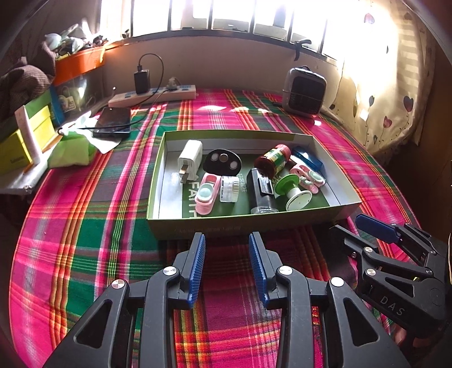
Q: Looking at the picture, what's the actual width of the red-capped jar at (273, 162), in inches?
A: The red-capped jar at (273, 162): about 1.2 in.
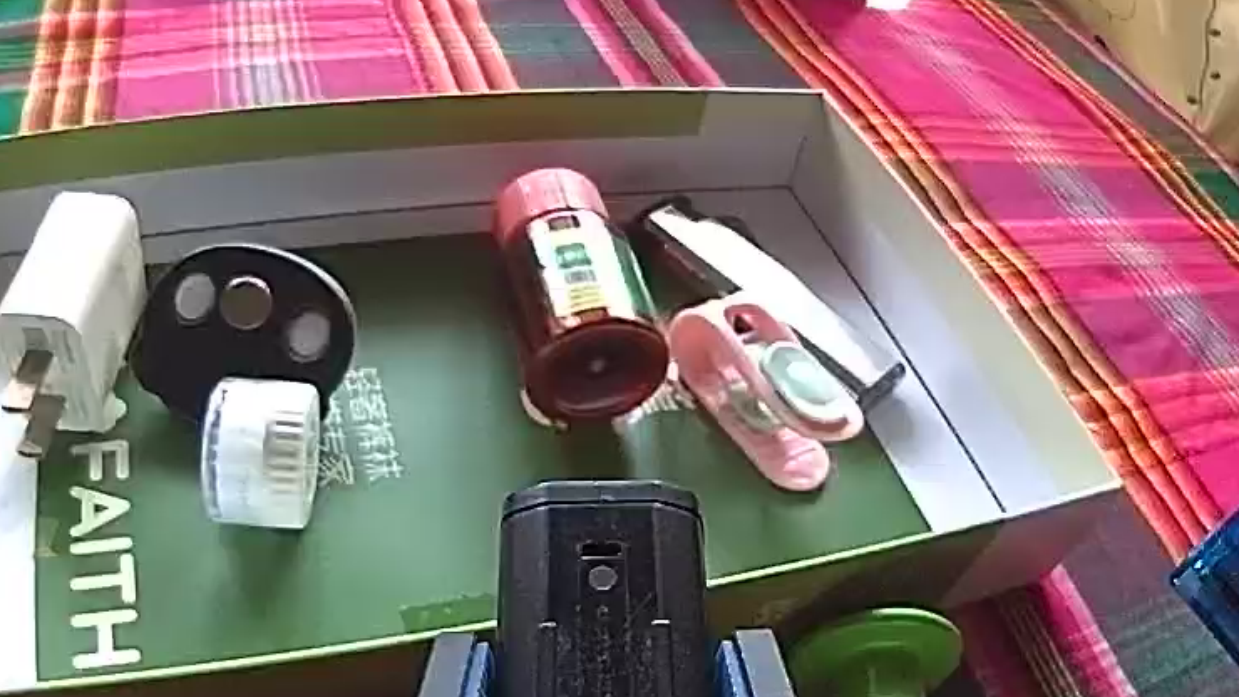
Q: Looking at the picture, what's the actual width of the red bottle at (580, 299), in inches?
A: The red bottle at (580, 299): about 1.1 in.
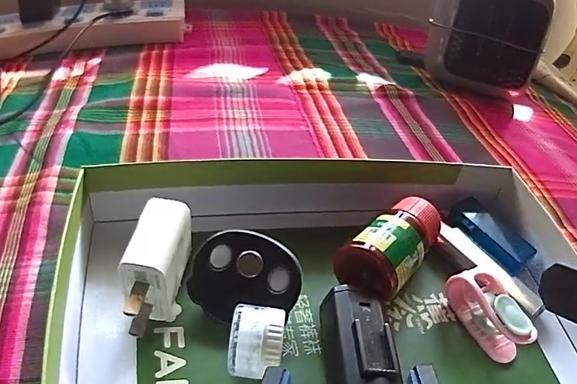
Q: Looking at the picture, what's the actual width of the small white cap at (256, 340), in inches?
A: The small white cap at (256, 340): about 0.8 in.
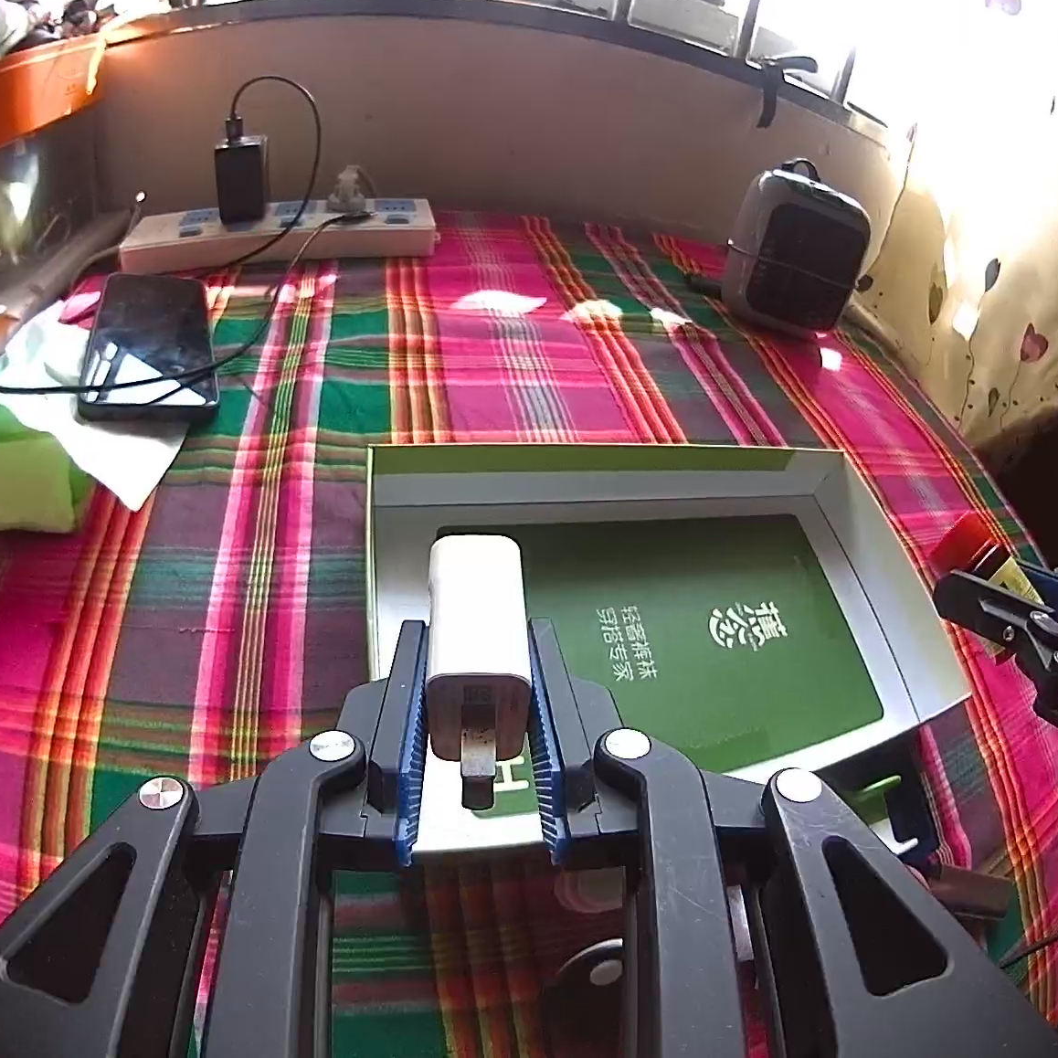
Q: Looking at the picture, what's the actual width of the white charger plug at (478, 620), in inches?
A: The white charger plug at (478, 620): about 0.7 in.
